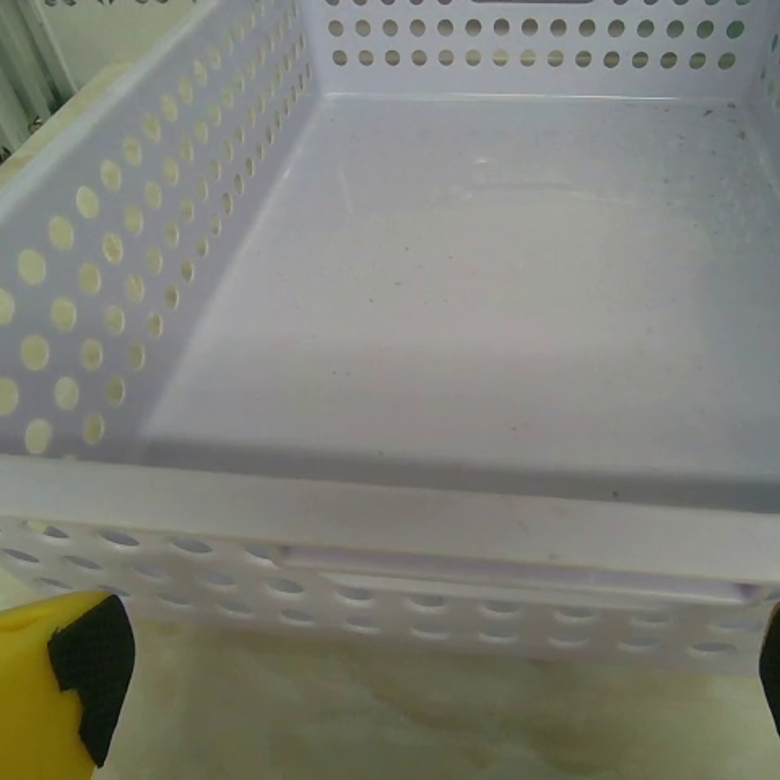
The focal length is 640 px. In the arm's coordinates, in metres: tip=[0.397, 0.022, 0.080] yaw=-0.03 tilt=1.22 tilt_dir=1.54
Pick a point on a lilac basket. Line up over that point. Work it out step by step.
Lilac basket: pixel (467, 537)
Going straight down, the gripper lands at: (446, 757)
Error right in the picture ≈ 0.003 m
Error up in the picture ≈ 0.008 m
Picture right, in the arm's axes = (cos(yaw), sin(yaw)) = (cos(-0.03), sin(-0.03)) = (1.000, -0.030)
Picture up, in the arm's axes = (-sin(yaw), cos(yaw)) = (0.030, 1.000)
Move = error right · picture right + error up · picture up = 0.003 · (1.000, -0.030) + 0.008 · (0.030, 1.000) = (0.003, 0.008) m
Target = tip + move = (0.397, 0.022) + (0.003, 0.008) = (0.400, 0.030) m
Length of the move = √(0.003² + 0.008²) = 0.009 m
Lined up before the move (within 0.02 m)? 0.009 < 0.02, so yes
